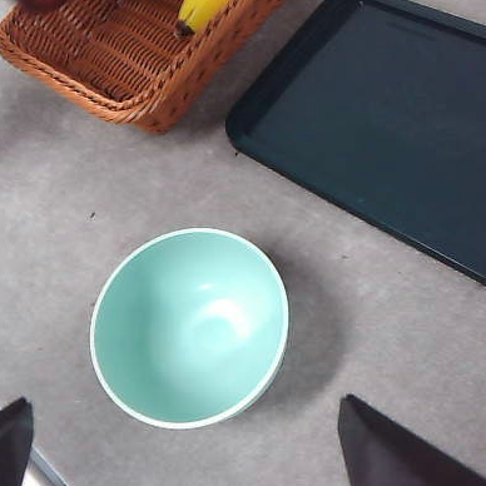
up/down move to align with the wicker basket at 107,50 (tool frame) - 8.0 cm up
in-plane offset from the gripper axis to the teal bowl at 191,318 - 0.3 cm right, 9.1 cm down
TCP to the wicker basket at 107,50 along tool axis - 43.2 cm
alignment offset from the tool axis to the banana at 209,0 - 1.8 cm right, 11.3 cm up
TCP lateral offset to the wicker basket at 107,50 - 6.9 cm left
